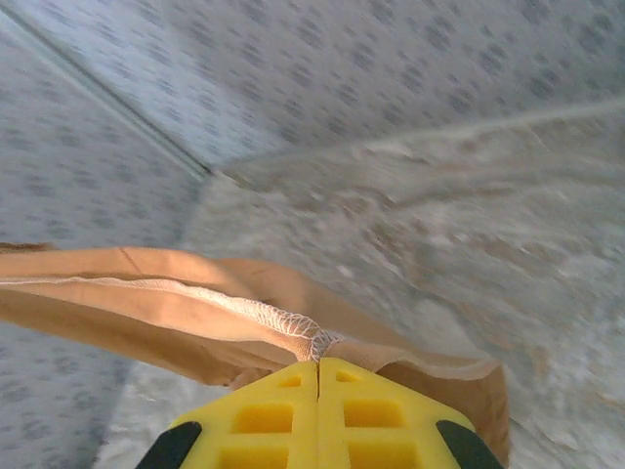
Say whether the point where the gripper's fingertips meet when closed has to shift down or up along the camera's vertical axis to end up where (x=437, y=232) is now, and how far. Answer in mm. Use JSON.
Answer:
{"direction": "up", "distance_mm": 40}

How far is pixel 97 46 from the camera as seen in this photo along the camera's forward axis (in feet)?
2.293

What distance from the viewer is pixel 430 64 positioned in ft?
1.845

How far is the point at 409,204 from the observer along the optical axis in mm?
612

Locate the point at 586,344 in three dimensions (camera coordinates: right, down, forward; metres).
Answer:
(0.298, 0.120, 0.412)

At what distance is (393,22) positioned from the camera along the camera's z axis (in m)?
0.517

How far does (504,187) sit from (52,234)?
79.6 centimetres

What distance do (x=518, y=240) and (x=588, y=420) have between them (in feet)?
0.705

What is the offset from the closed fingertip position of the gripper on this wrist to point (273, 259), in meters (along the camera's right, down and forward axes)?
(-0.076, 0.010, 0.619)

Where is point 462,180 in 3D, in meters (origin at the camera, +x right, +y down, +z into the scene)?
(0.228, -0.084, 0.583)

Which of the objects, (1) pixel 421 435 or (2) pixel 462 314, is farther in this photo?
(2) pixel 462 314

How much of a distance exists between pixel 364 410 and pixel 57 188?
83.9 cm

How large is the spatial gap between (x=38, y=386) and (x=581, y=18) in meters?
1.022

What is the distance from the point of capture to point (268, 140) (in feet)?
2.748

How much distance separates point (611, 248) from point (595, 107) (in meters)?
0.216

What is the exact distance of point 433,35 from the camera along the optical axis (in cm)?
51.9

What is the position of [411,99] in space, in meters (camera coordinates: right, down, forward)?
(0.162, -0.226, 0.632)

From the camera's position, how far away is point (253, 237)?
2.522ft

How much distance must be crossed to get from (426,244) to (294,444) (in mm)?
535

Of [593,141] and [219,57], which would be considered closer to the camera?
[593,141]

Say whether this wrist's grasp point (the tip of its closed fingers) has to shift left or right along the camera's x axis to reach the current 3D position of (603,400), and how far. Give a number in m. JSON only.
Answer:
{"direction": "right", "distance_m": 0.294}

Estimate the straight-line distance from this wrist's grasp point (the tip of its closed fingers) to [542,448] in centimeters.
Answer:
42.4

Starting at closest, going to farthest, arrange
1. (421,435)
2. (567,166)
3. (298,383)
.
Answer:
(421,435)
(298,383)
(567,166)

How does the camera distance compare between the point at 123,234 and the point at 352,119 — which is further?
the point at 123,234

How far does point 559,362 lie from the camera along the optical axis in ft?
1.368

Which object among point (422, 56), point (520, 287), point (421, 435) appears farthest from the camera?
point (422, 56)

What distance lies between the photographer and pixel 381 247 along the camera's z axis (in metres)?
0.603
